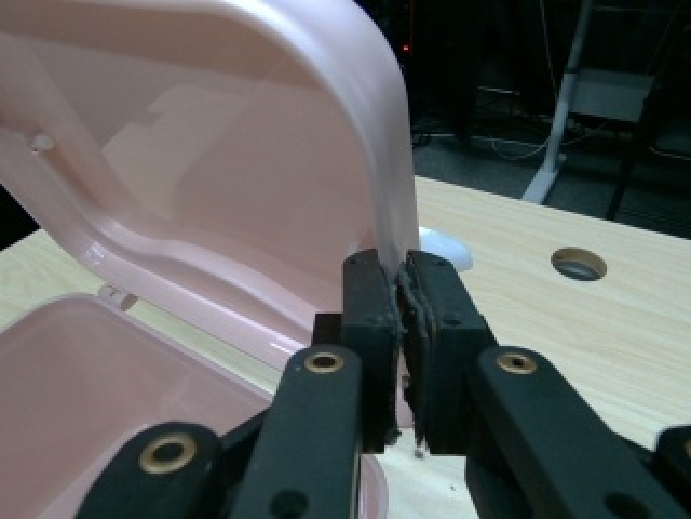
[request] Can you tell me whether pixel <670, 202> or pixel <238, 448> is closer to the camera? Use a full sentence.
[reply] Of pixel <670, 202> and pixel <238, 448>, nearest the camera position is pixel <238, 448>.
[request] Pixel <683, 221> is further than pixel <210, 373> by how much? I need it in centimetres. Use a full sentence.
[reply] Along the viewing axis, pixel <683, 221> lies beyond pixel <210, 373> by 123.5 centimeters.
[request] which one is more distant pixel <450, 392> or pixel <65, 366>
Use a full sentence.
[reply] Of the two, pixel <450, 392> and pixel <65, 366>, the farther is pixel <65, 366>.
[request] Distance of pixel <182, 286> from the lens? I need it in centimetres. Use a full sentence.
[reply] The camera sees pixel <182, 286> at a depth of 24.3 centimeters.
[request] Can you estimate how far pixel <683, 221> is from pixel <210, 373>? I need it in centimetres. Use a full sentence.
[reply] The distance from pixel <210, 373> to pixel <683, 221> is 168.8 centimeters.
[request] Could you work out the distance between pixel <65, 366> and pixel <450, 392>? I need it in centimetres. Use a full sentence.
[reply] The segment joining pixel <65, 366> and pixel <450, 392> has a length of 27.3 centimeters.
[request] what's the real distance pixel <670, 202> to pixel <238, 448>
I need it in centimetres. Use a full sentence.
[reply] A straight line from pixel <670, 202> to pixel <238, 448> would be 185.7 centimeters long.
